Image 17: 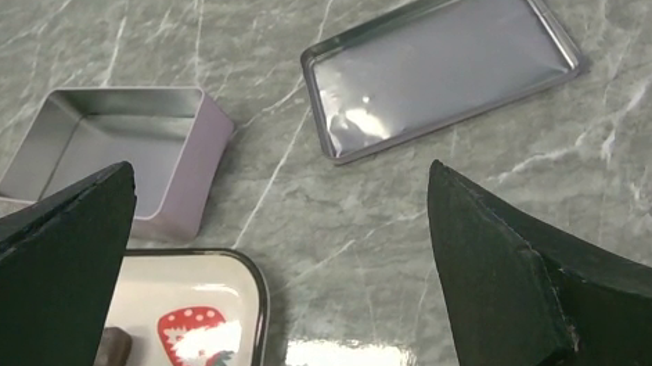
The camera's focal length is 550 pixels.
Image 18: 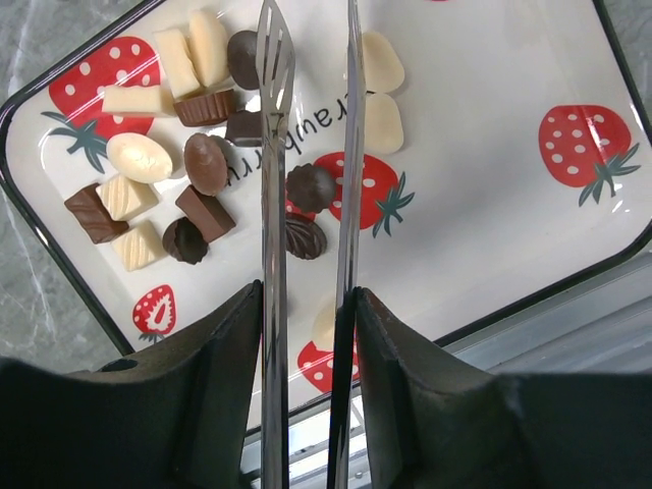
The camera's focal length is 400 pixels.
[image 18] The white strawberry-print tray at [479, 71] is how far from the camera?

Relative to the camera, the white strawberry-print tray at [479, 71] sits at a depth of 23.1 cm.

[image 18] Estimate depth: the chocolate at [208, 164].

Along the camera's viewing axis, the chocolate at [208, 164] is 23.7 cm out.

